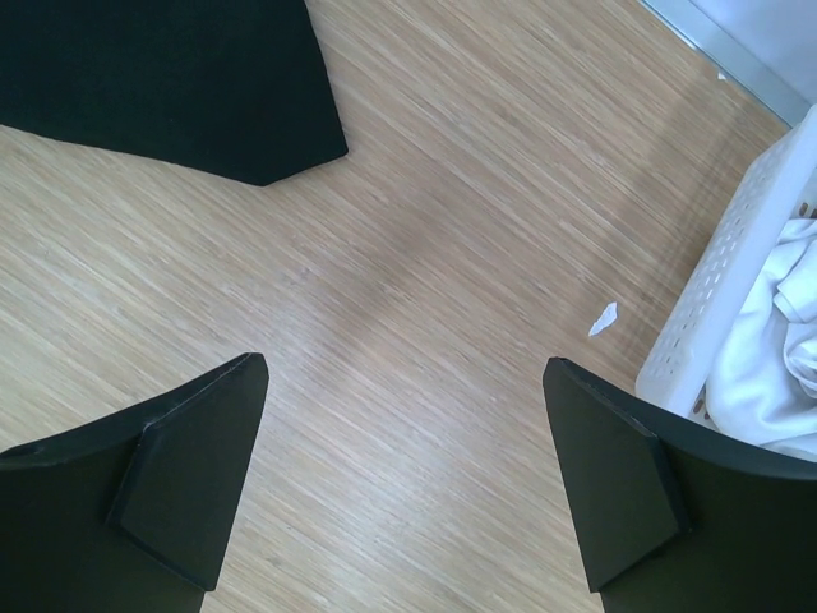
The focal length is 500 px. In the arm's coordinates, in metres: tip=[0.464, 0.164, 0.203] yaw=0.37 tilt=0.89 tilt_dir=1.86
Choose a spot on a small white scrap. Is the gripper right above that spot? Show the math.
Small white scrap: at (608, 318)
Going straight down, the gripper lands at: (378, 335)
Offset right in the image ≈ 0.159 m
Offset up in the image ≈ 0.011 m
Image right, in the arm's axes = (cos(yaw), sin(yaw)) = (cos(0.37), sin(0.37)) = (0.932, 0.362)
Image up, in the arm's axes = (-sin(yaw), cos(yaw)) = (-0.362, 0.932)
Move = offset right × image right + offset up × image up = 0.159 × (0.932, 0.362) + 0.011 × (-0.362, 0.932) = (0.144, 0.068) m
New position = tip + move = (0.464, 0.164) + (0.144, 0.068) = (0.608, 0.232) m
Length of the move = √(0.144² + 0.068²) = 0.159 m
Lined up (within 0.02 m)? 0.159 ≥ 0.02, so no
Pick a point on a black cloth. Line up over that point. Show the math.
Black cloth: at (213, 86)
Going straight down, the gripper lands at: (378, 335)
Offset right in the image ≈ -0.105 m
Offset up in the image ≈ 0.156 m
Image right, in the arm's axes = (cos(yaw), sin(yaw)) = (cos(0.37), sin(0.37)) = (0.932, 0.362)
Image up, in the arm's axes = (-sin(yaw), cos(yaw)) = (-0.362, 0.932)
Move = offset right × image right + offset up × image up = -0.105 × (0.932, 0.362) + 0.156 × (-0.362, 0.932) = (-0.154, 0.107) m
New position = tip + move = (0.464, 0.164) + (-0.154, 0.107) = (0.310, 0.271) m
Length of the move = √((-0.154)² + 0.107²) = 0.188 m
Lined up to begin with (within 0.02 m)? 0.188 ≥ 0.02, so no
